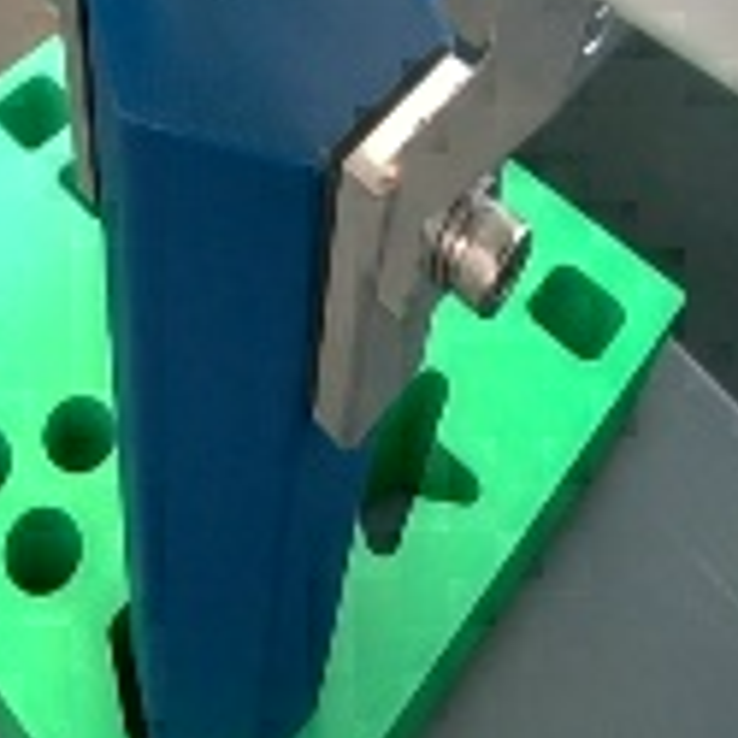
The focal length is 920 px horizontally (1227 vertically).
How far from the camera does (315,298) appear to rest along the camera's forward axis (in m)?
0.13

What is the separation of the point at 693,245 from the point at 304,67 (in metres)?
0.29

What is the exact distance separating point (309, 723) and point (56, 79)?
216mm

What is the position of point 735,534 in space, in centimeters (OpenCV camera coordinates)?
(12.7, 4.5, 35.2)

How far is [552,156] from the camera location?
409mm

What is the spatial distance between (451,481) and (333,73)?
178mm

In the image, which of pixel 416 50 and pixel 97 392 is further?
pixel 97 392

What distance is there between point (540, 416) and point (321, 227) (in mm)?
187

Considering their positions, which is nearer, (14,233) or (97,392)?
(97,392)

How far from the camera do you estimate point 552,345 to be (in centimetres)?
31.3

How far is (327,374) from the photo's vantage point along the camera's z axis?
5.29 inches

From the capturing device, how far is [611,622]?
0.33 meters

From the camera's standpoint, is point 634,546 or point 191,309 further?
point 634,546

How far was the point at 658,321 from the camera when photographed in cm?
32.5

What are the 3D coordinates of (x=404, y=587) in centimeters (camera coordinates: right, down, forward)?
(0.9, 4.6, 26.0)

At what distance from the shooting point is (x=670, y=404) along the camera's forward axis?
0.38 m

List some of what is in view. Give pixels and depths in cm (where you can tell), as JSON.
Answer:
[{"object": "rod", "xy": [215, 333], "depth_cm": 13.4}, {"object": "board", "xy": [552, 333]}]

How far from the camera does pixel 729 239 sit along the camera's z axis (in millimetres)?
369
